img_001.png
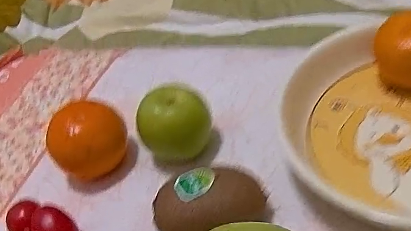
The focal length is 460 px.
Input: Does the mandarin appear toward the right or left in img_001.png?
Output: right
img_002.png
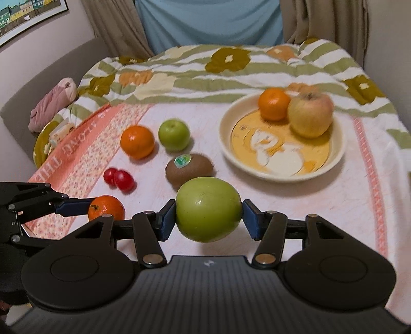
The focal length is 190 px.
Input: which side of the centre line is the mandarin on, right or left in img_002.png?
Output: right
